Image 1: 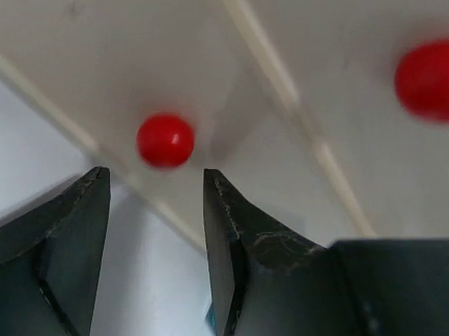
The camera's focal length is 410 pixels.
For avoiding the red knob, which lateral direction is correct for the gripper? Left.
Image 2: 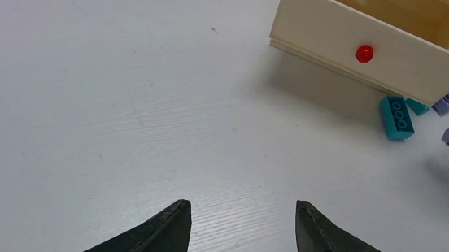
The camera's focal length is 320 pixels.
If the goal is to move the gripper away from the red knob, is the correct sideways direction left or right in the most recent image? Left.
